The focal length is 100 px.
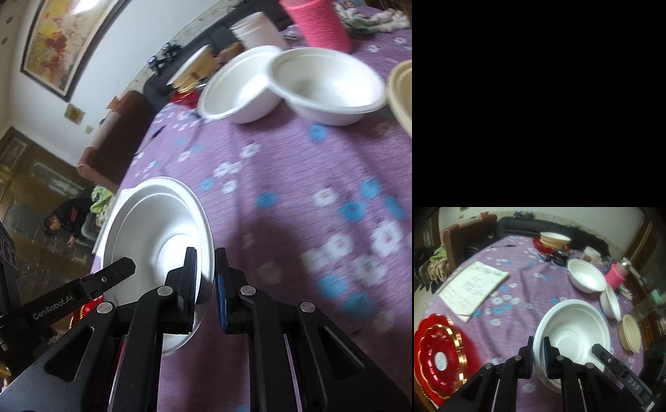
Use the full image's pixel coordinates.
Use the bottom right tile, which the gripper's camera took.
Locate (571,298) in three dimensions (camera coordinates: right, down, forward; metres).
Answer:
(0.097, -0.046, 0.271)

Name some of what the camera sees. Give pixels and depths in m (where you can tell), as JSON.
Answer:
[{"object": "purple flowered tablecloth", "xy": [514, 281], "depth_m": 0.262}, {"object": "large white bowl", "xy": [573, 331], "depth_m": 0.154}, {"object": "white jar", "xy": [591, 253], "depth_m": 0.330}, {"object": "pink-sleeved bottle", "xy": [617, 274], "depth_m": 0.275}, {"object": "beige bowl", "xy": [630, 333]}, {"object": "red plate", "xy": [541, 247], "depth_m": 0.363}]

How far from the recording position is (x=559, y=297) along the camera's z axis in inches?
10.44

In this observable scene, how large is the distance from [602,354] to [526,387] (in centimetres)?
14.2

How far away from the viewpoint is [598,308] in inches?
10.83

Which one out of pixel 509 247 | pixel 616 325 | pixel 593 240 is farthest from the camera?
pixel 593 240

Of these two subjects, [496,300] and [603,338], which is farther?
[496,300]

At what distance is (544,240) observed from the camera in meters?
0.36

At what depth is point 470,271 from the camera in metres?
0.24

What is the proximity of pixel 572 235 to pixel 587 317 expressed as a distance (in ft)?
4.61

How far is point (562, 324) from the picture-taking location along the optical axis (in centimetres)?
14.3

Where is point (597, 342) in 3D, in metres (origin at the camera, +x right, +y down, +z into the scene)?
(0.100, 0.049, 0.140)

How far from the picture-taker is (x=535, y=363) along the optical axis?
0.09m

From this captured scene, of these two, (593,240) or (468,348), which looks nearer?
(468,348)

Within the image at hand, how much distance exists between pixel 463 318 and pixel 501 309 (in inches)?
3.82

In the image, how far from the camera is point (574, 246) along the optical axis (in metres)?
1.06

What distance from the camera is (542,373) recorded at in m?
0.09

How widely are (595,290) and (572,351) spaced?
0.19 meters
